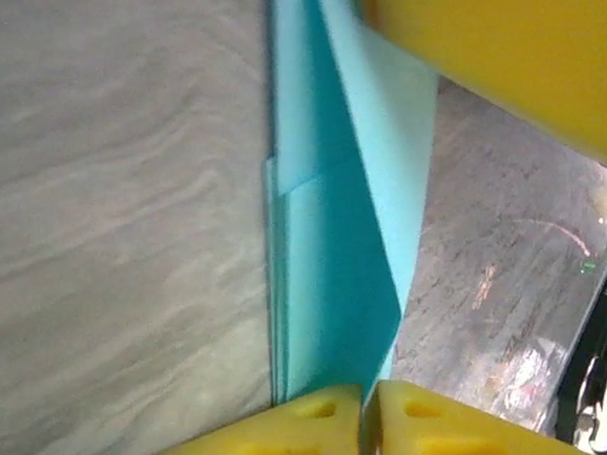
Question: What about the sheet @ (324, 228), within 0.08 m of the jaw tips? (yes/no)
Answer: yes

